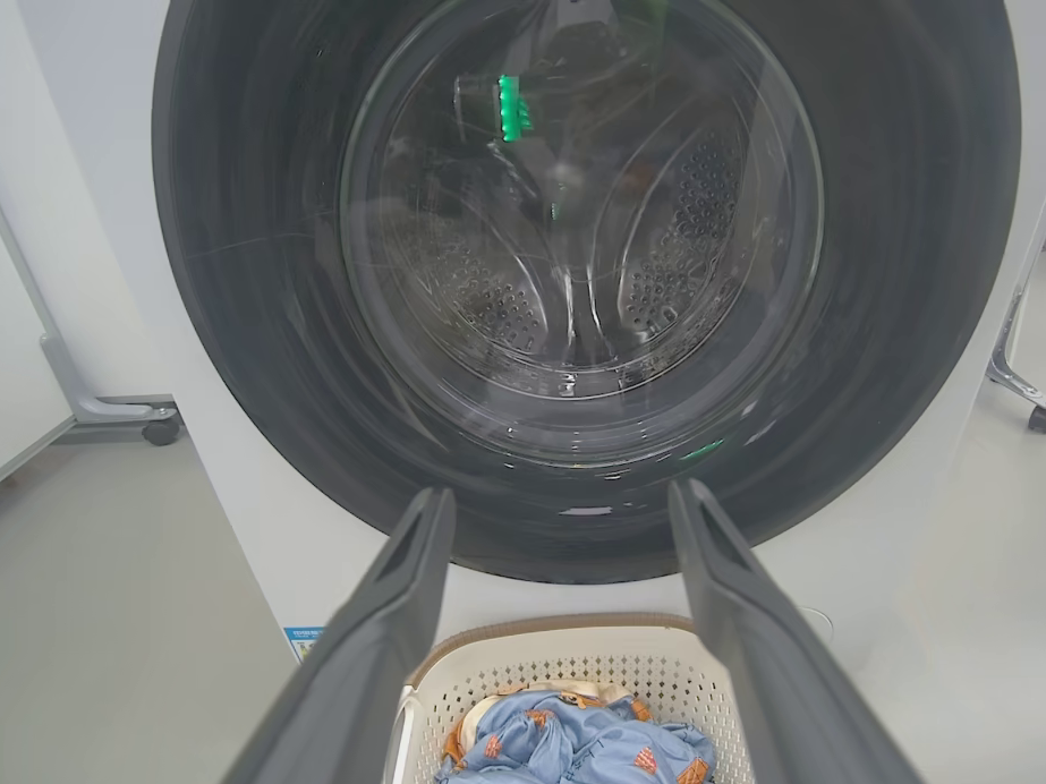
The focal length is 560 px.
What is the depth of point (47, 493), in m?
1.006
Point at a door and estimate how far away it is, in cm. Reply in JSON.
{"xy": [901, 284], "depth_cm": 33.2}
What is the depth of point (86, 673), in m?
0.665
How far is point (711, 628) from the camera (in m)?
0.086
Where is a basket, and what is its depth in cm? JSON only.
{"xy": [560, 658], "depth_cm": 53.2}
